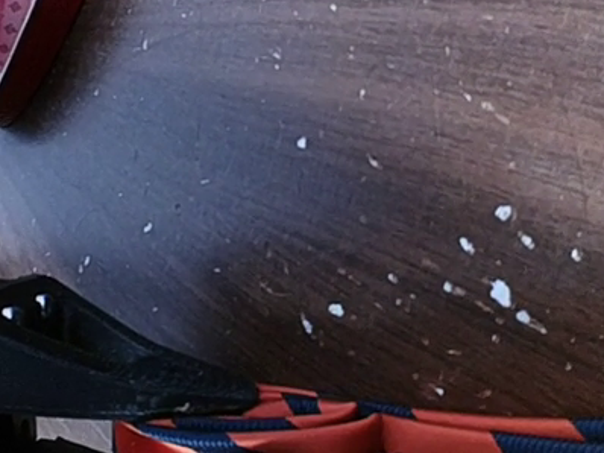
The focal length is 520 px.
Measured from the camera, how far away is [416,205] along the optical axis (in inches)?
4.21

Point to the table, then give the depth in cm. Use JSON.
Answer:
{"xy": [431, 66], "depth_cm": 10.5}

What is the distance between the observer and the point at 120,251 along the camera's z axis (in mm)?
185

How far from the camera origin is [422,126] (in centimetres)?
10.6

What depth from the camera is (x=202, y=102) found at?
155 millimetres

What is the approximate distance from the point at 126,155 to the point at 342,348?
0.114 metres

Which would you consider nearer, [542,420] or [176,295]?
[542,420]

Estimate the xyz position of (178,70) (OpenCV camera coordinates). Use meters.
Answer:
(-0.042, -0.052, 0.165)

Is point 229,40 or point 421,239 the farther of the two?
point 229,40

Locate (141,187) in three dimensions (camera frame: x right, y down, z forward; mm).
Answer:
(-56, -13, 176)

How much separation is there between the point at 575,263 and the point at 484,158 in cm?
2.7

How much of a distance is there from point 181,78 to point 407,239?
0.098 m

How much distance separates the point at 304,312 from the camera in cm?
12.6

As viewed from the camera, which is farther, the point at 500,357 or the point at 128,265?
the point at 128,265

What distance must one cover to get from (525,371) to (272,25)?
109mm

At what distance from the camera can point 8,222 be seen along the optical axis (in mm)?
282

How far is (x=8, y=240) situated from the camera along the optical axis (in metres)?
0.280

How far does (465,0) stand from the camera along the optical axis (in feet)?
0.325
